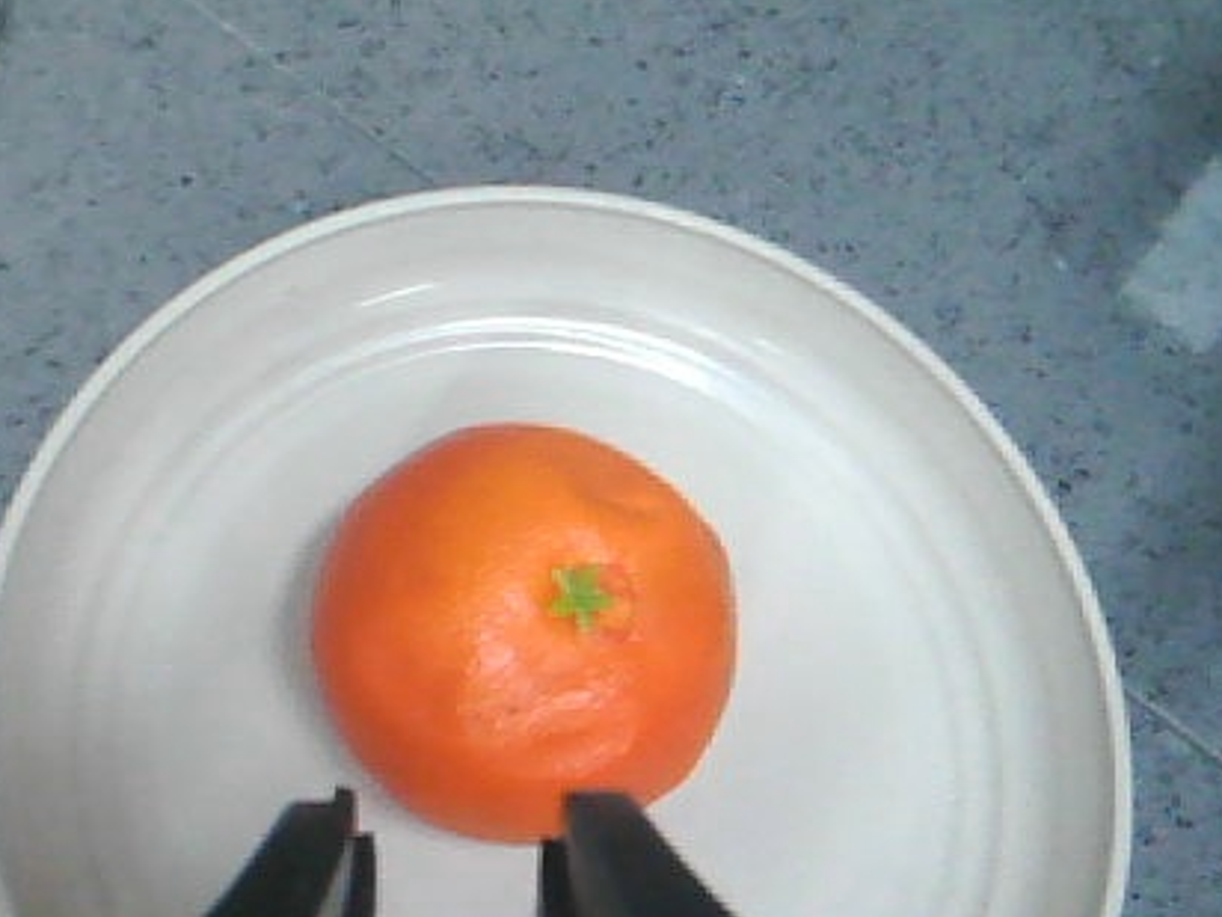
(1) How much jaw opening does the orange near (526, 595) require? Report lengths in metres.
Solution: 0.067
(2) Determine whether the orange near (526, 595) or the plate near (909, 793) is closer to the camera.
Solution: orange
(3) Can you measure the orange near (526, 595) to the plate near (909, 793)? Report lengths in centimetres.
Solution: 10.2
